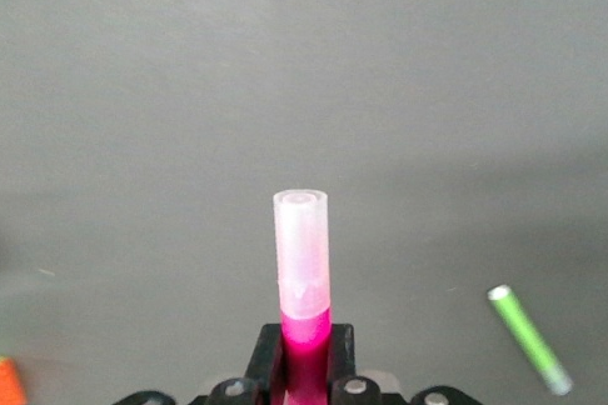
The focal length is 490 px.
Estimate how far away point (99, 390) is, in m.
0.516
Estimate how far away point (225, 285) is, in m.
0.478
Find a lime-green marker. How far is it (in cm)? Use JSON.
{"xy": [558, 381], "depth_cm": 48.3}
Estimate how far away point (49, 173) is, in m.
0.454
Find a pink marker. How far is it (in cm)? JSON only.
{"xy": [300, 209], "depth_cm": 13.2}
